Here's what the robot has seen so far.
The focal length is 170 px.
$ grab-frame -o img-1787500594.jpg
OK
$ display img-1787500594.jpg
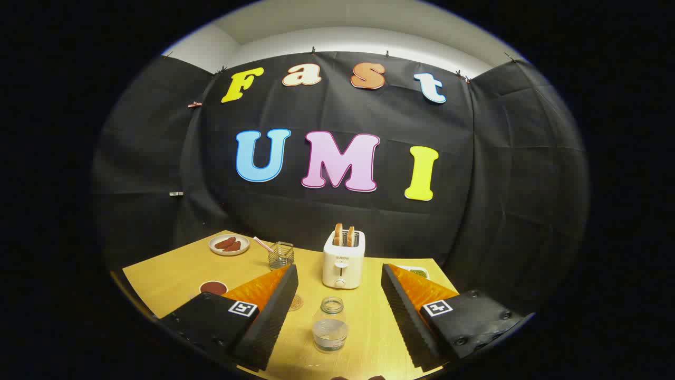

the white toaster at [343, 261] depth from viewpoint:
45.5 centimeters
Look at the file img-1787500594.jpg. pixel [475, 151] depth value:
71.8 centimeters
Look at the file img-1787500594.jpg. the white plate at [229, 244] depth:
64.6 centimeters
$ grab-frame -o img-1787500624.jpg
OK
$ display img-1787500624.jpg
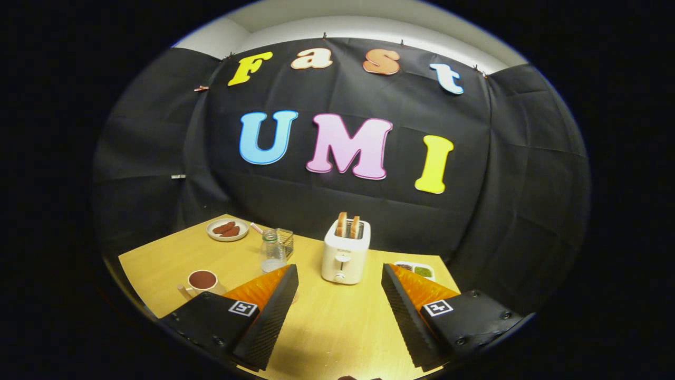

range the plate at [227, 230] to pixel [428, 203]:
92.7 centimeters
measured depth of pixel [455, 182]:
68.7 centimeters
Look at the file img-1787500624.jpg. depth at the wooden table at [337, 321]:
29.8 centimeters
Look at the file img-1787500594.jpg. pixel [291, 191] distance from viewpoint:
82.5 centimeters
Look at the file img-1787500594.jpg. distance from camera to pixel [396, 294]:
9.4 centimeters
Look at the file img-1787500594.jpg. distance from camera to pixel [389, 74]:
71.5 centimeters
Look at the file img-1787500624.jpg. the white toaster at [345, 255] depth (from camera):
42.2 centimeters
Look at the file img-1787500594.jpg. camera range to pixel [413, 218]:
79.5 centimeters
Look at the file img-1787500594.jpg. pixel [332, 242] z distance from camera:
52.3 centimeters
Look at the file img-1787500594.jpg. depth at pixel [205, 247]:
59.8 centimeters
